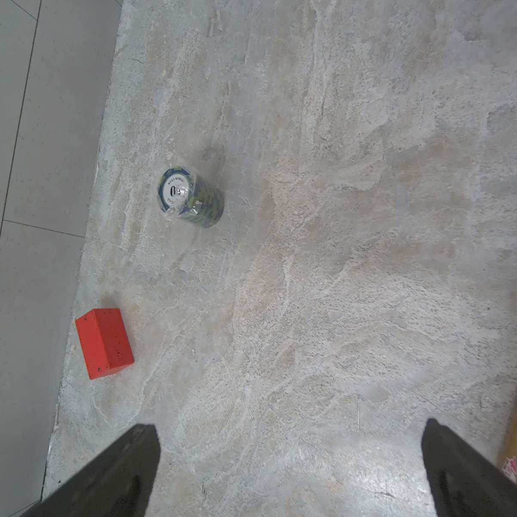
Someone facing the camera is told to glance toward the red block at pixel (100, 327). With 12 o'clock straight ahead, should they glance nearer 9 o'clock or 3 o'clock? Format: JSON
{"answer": "3 o'clock"}
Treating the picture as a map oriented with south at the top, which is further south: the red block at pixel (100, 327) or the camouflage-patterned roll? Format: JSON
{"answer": "the camouflage-patterned roll"}
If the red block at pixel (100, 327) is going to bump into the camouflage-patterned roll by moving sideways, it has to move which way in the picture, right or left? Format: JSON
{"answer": "right"}
